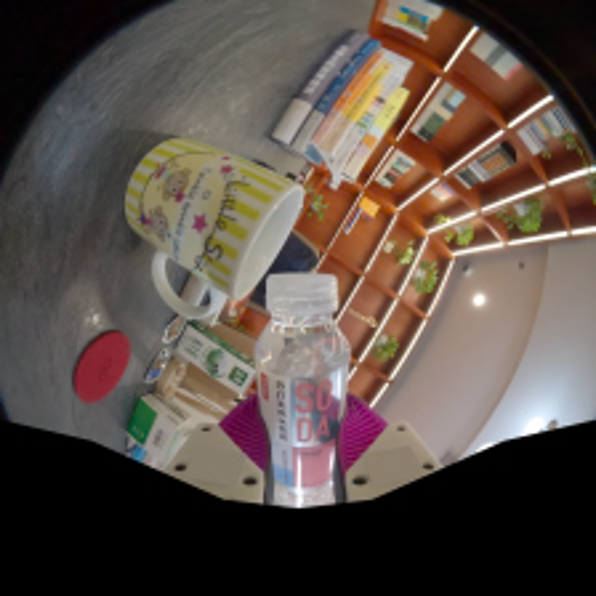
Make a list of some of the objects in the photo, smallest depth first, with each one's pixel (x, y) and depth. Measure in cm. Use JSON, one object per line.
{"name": "yellow striped mug", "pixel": [211, 211], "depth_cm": 9.6}
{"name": "green white box", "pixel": [158, 427], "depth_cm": 24.8}
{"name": "book", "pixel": [389, 113], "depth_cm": 25.9}
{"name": "green white box", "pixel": [206, 349], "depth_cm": 32.7}
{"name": "book", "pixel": [443, 192], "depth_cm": 160.5}
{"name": "green potted plant", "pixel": [458, 232], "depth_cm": 178.3}
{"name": "green potted plant", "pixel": [427, 275], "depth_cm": 218.3}
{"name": "green potted plant", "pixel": [405, 256], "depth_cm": 222.0}
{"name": "green potted plant", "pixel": [387, 347], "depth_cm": 225.4}
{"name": "green potted plant", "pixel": [317, 206], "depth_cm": 228.9}

